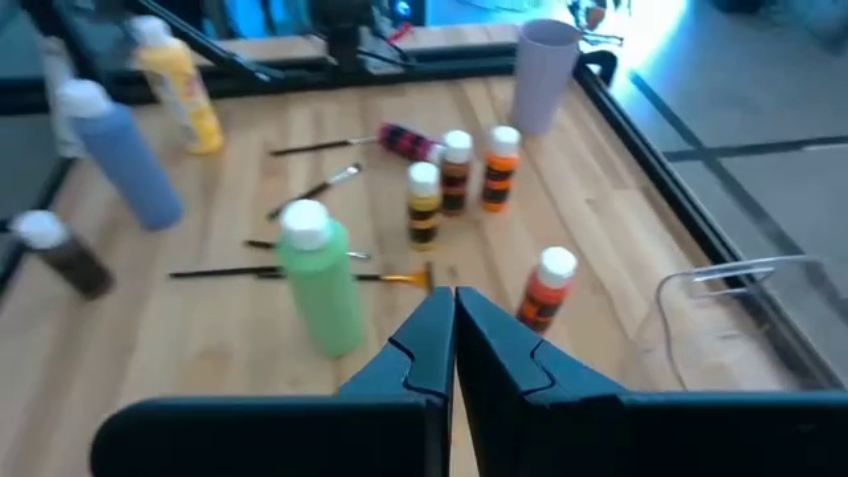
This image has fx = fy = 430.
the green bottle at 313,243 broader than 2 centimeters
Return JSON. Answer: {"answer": true}
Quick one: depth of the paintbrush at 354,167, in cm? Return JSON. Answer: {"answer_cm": 54.9}
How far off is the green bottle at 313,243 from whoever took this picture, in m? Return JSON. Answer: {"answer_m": 0.284}
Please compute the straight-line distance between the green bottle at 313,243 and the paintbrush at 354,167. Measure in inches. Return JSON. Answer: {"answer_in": 11.1}
